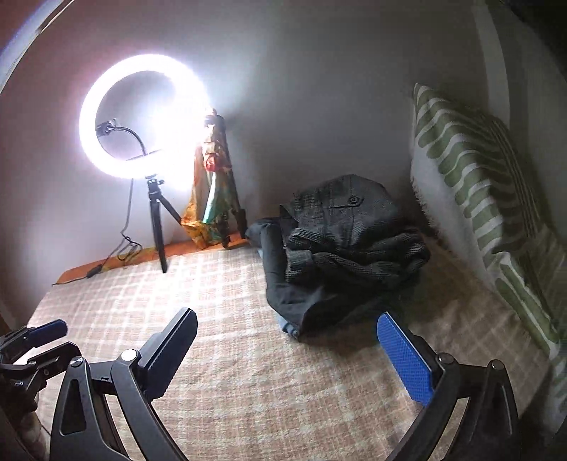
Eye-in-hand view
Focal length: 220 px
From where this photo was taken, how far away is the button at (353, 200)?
37.9 cm
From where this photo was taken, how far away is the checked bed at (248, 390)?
21.5 cm
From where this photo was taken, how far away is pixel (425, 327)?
25.9 cm
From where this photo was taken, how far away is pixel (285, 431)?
17.0 cm
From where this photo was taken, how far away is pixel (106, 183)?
39.6 cm
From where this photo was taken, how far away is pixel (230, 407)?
19.5 cm
